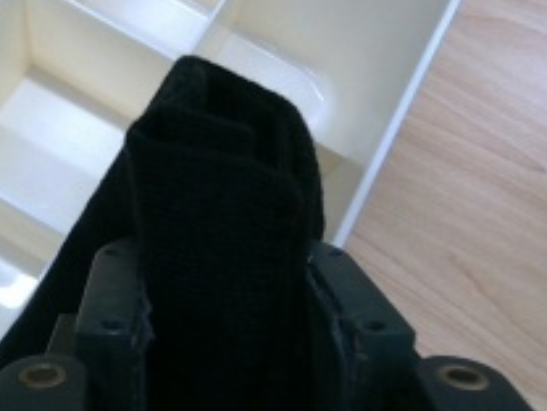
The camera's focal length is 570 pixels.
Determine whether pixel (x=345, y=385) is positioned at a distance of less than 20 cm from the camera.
Yes
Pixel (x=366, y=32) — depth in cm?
Around 21.8 cm
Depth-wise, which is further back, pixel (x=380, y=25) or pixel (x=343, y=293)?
Pixel (x=380, y=25)
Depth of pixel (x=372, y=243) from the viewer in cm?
Around 22.8 cm
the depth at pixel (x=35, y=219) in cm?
Around 15.0 cm
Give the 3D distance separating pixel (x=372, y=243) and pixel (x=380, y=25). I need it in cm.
Around 7.8 cm
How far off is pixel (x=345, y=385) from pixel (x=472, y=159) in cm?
Around 19.6 cm
